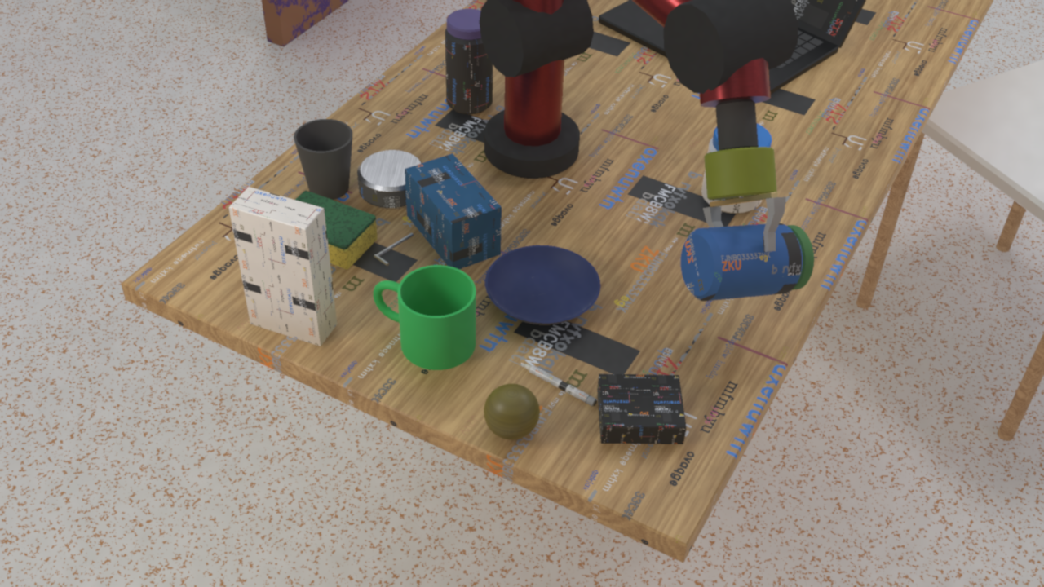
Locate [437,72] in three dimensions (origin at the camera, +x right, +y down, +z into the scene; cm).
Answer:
(-12.3, -32.0, 168.4)

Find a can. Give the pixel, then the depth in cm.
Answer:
(385, 178), 144.0 cm

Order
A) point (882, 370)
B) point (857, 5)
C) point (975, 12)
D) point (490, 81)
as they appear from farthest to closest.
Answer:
point (882, 370), point (975, 12), point (857, 5), point (490, 81)

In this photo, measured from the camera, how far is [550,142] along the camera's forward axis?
1.503 meters

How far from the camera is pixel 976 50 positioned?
9.926 feet

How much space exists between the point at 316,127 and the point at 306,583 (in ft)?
2.455

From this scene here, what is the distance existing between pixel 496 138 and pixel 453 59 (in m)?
0.131

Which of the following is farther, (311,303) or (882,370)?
(882,370)

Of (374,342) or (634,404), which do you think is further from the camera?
(374,342)

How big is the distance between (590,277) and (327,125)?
1.284 ft

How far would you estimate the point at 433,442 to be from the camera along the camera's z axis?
1207 millimetres

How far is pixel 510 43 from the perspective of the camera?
1.384 m

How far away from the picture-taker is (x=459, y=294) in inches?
50.15

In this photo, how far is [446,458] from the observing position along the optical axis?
198.8 centimetres

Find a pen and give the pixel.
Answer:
(561, 385)

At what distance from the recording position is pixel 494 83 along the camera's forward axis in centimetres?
166.8

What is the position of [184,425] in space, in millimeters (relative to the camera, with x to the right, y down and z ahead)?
(-589, 231, 2026)

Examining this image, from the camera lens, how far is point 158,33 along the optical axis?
9.792 feet

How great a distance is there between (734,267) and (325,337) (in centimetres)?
45.0
